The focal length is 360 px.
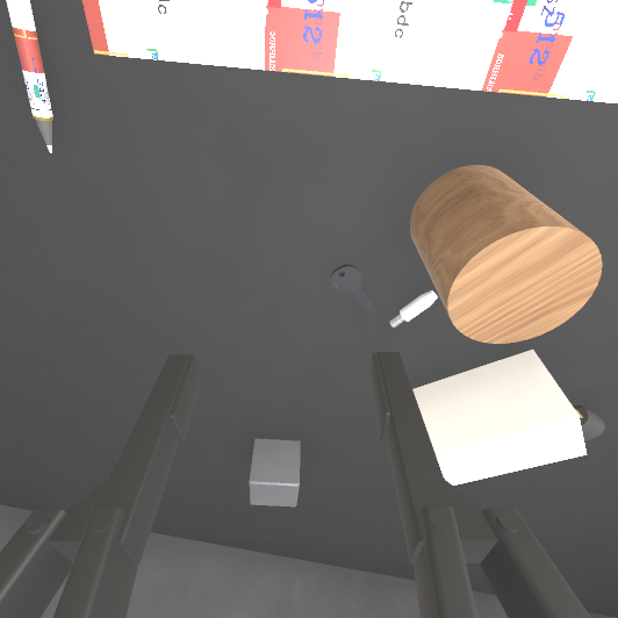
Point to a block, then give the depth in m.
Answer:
(500, 419), 0.248 m

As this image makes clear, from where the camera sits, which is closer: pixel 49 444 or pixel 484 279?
pixel 484 279

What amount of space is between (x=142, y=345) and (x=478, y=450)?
10.05 inches

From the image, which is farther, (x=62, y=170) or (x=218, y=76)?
(x=62, y=170)

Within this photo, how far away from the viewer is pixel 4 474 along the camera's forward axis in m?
0.396

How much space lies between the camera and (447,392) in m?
0.282

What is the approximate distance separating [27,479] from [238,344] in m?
0.343

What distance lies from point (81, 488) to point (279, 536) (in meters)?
0.262

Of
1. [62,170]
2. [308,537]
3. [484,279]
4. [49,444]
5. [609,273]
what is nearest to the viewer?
[484,279]

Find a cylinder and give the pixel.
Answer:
(501, 256)

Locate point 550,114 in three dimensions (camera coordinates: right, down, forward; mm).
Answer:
(116, -94, 173)

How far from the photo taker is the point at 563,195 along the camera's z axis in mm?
198

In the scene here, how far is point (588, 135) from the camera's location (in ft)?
0.587

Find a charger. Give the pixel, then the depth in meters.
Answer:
(589, 423), 0.298 meters

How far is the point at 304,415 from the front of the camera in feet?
1.064

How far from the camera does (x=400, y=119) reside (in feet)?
0.572

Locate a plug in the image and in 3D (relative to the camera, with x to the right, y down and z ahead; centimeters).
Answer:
(414, 308), at (6.9, 0.0, 23.7)

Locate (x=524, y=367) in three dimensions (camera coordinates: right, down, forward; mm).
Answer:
(158, 43, 265)

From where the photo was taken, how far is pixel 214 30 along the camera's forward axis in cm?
15.3

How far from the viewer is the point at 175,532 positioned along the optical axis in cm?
49.4

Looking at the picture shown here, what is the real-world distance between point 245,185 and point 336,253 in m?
0.067
